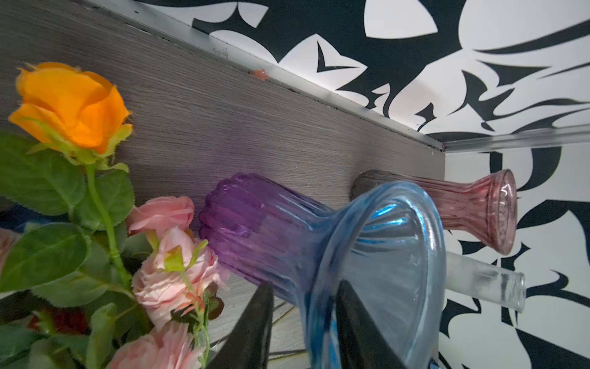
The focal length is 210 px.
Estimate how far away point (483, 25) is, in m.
0.237
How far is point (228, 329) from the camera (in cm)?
26.5
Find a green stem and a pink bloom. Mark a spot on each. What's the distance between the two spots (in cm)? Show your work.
Green stem: pixel (113, 251), depth ≈ 15.5 cm
Pink bloom: pixel (169, 212), depth ≈ 18.8 cm
Gap across the image ≈ 3.0 cm
Depth gap = 18.8 − 15.5 = 3.3 cm
Straight-line distance = √(gap across the image² + depth gap²) = √(3.0² + 3.3²) = 4.5 cm
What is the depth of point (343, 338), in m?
0.076
